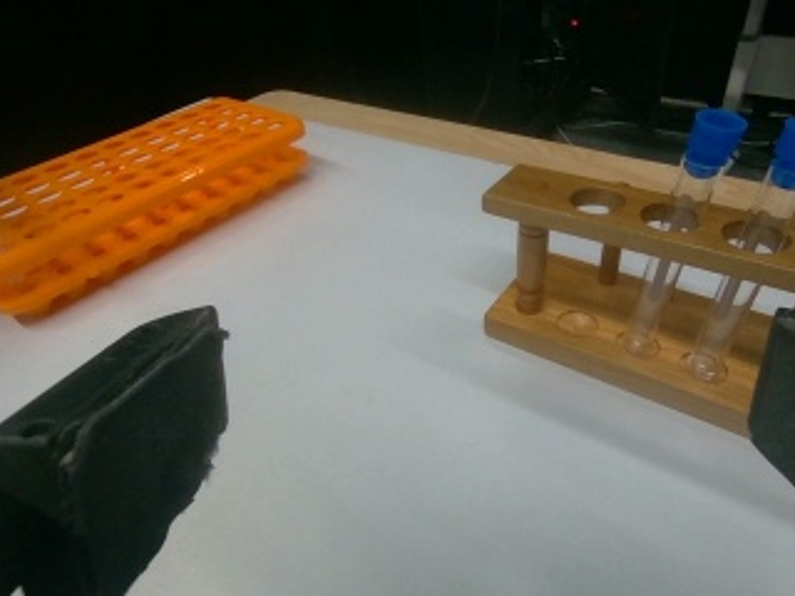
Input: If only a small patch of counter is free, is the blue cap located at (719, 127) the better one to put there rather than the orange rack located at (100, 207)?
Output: Yes.
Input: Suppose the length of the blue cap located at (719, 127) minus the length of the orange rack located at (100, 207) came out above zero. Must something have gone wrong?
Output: Yes.
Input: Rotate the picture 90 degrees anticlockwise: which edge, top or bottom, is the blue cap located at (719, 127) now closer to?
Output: Top.
